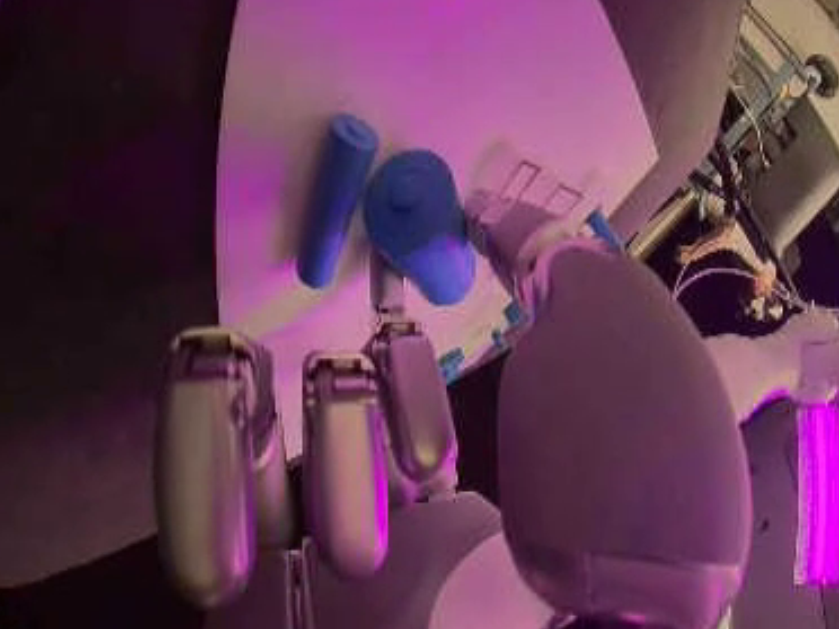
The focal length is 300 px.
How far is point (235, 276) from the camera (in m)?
0.092
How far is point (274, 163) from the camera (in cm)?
7.4
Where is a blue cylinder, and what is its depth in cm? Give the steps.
Location: (337, 197)
Endpoints: (303, 282), (359, 120)
Apparent size = sqrt((359 - 303)**2 + (282 - 120)**2) = 171 px
Physical size ~ 4.8 cm
Depth = focal length * physical size / apparent size = 300 * 4.8 / 171 = 8.4 cm
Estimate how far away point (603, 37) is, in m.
0.105
